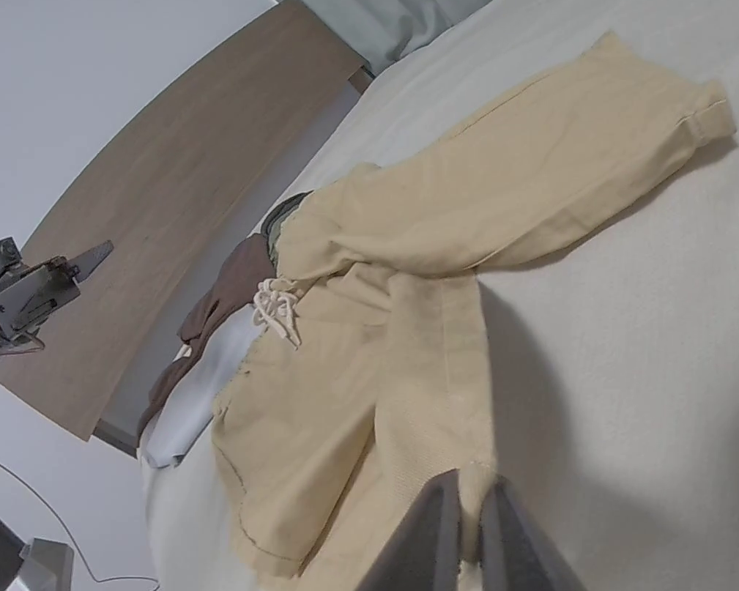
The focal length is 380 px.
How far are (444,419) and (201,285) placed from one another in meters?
1.059

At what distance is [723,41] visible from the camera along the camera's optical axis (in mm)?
146

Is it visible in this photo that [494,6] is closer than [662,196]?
No

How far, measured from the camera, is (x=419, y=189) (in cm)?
32.0

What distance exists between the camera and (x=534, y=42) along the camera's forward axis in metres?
0.400

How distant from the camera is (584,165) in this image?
16.0cm

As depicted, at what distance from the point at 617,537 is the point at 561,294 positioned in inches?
4.17

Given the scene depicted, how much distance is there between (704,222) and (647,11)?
29.8 cm

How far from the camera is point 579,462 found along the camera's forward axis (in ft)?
0.372

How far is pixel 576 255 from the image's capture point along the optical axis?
0.541 feet

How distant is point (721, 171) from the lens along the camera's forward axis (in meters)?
0.115

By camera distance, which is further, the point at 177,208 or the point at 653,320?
the point at 177,208

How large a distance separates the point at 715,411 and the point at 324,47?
1.536 meters

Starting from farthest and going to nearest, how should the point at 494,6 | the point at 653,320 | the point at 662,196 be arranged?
the point at 494,6 → the point at 662,196 → the point at 653,320

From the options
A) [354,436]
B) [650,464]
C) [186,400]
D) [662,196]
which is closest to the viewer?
[650,464]

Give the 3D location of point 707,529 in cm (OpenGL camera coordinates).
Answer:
(9.0, -6.9, -6.9)

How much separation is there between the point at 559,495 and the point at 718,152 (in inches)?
6.57

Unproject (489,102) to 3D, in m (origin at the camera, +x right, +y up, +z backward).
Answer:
(0.120, 0.206, -0.359)

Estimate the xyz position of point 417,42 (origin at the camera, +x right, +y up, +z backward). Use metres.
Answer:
(0.128, 0.882, -1.166)

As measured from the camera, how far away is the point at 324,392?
0.939 feet

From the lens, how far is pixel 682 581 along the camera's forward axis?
67mm

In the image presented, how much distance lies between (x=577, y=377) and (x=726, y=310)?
0.205ft

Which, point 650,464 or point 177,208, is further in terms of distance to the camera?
point 177,208
